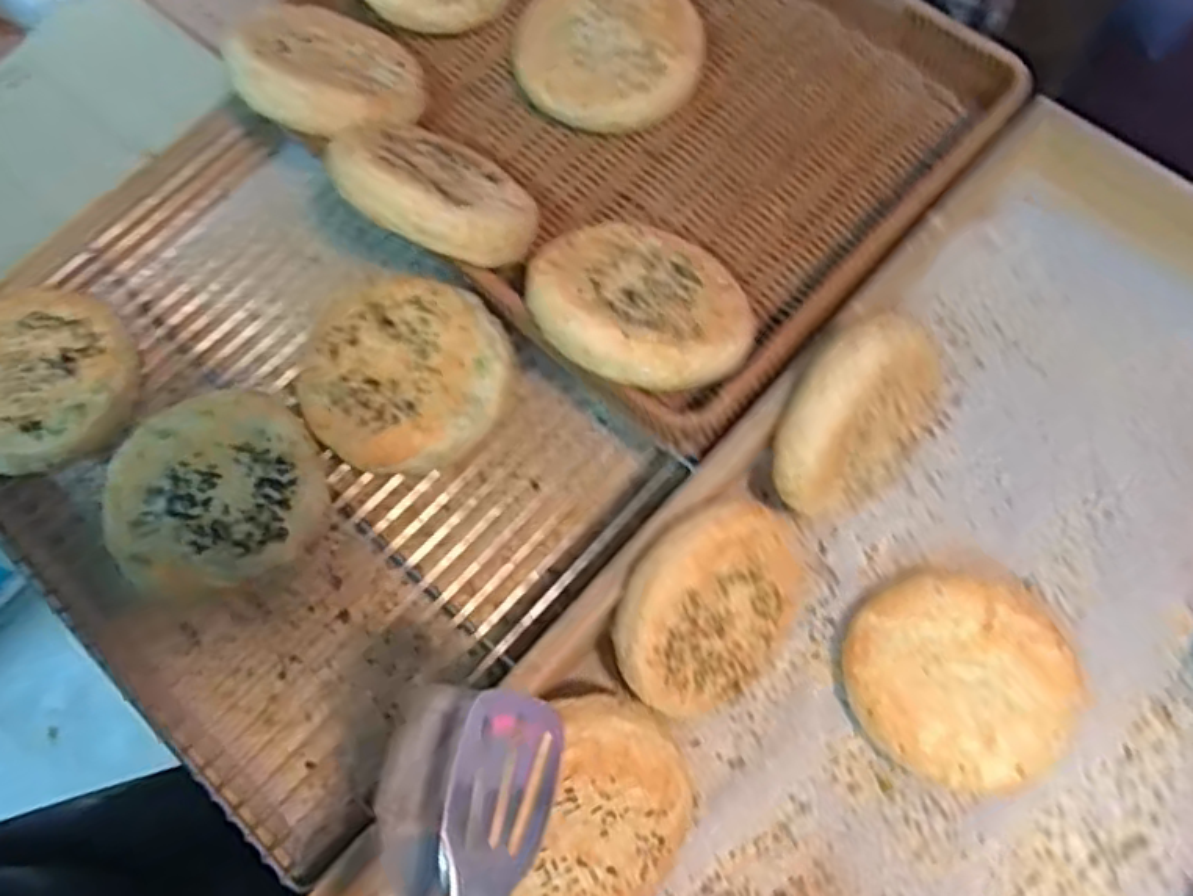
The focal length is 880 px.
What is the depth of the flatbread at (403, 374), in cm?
49.3
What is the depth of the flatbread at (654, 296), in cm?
47.8
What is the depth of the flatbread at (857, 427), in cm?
47.4
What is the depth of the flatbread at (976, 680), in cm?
47.3
